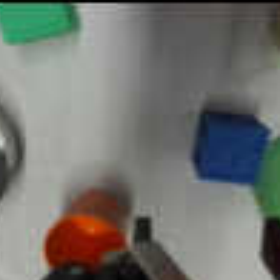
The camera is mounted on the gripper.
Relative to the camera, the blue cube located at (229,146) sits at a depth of 32.2 centimeters.
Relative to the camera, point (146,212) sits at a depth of 39.4 centimeters.
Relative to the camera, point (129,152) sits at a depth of 37.6 centimeters.
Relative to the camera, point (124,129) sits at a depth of 37.0 centimeters.
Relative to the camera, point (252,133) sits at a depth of 31.9 centimeters.
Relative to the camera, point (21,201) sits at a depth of 39.3 centimeters.
